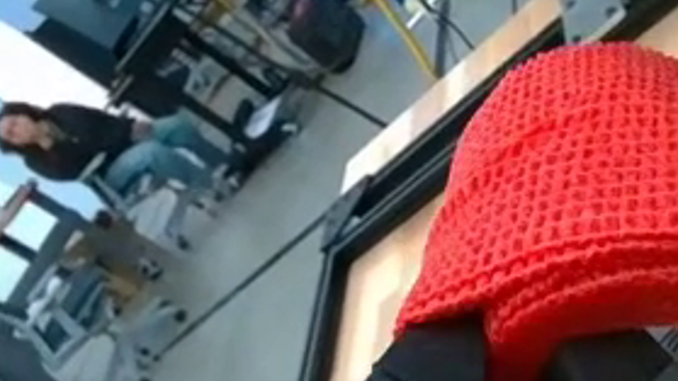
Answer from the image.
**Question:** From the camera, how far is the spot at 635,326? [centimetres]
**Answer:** approximately 8 centimetres

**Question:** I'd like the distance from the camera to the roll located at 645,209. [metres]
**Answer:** approximately 0.08 metres

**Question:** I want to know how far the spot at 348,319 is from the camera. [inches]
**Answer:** approximately 26 inches

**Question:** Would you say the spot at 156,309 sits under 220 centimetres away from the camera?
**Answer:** no

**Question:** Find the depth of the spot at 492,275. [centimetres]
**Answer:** approximately 8 centimetres

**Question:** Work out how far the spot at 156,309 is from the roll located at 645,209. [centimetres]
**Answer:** approximately 455 centimetres

